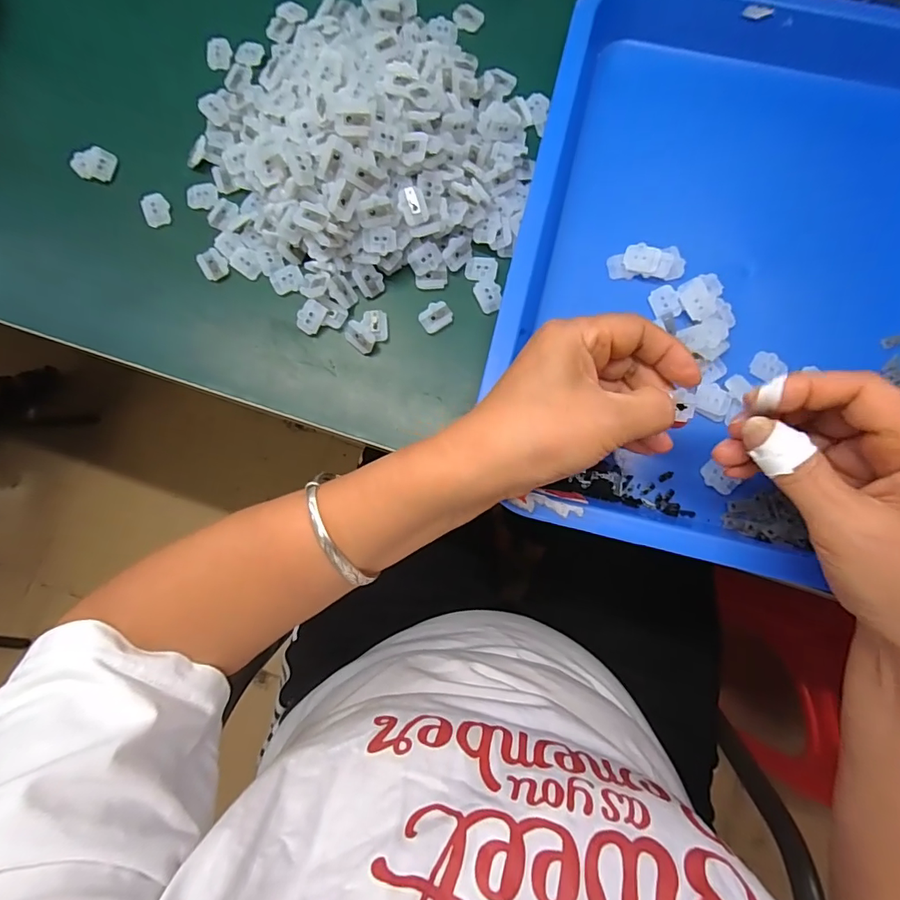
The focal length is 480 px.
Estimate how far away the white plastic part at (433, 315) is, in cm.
32.1
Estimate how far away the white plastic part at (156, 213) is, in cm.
33.9
